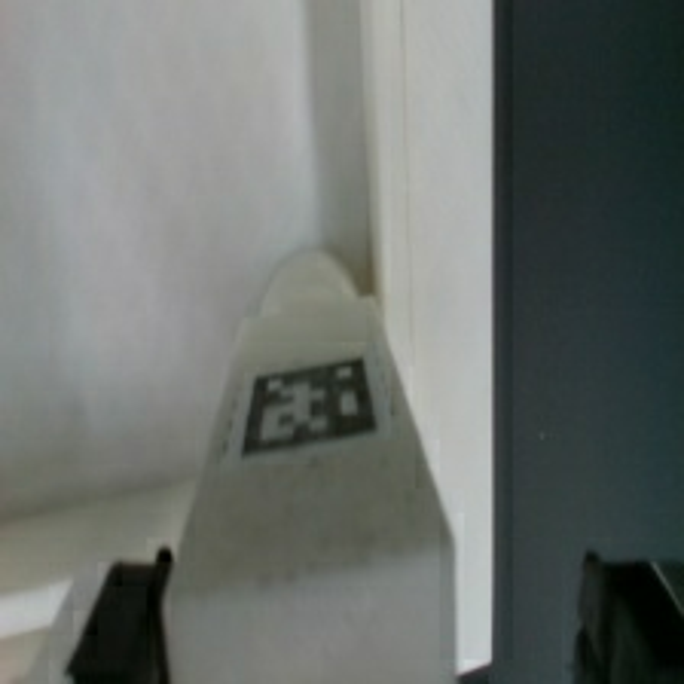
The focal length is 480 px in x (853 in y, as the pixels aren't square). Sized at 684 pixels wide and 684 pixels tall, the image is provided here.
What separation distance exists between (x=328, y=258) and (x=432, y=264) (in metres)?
0.034

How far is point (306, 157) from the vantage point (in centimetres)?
13.6

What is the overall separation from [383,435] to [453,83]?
61mm

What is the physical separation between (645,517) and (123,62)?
18.7 cm

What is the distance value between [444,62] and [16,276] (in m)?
0.120

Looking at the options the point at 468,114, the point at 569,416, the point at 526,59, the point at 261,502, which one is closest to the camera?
the point at 261,502

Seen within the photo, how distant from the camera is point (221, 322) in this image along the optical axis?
143 mm

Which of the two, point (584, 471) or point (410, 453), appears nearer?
point (410, 453)

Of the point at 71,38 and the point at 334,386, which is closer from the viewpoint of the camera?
the point at 334,386

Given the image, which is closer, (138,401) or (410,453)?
(410,453)

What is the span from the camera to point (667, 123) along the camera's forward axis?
0.483ft

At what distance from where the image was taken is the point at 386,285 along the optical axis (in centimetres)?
11.7

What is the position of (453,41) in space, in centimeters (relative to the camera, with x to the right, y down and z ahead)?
(2.4, -3.7, 10.9)

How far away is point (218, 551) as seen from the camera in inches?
2.18

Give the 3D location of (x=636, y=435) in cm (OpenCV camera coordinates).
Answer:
(9.9, 1.9, 16.5)

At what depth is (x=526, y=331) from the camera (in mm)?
154

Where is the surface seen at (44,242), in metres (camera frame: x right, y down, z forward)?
(-0.084, -0.015, 0.134)

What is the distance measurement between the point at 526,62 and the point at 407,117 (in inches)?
1.98

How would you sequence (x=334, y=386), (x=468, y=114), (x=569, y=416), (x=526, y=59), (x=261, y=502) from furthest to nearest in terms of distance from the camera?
1. (x=569, y=416)
2. (x=526, y=59)
3. (x=468, y=114)
4. (x=334, y=386)
5. (x=261, y=502)

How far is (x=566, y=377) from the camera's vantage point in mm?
159

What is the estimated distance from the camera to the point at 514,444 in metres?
0.161

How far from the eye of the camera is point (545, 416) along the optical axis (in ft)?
0.526

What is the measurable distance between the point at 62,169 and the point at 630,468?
0.610 ft
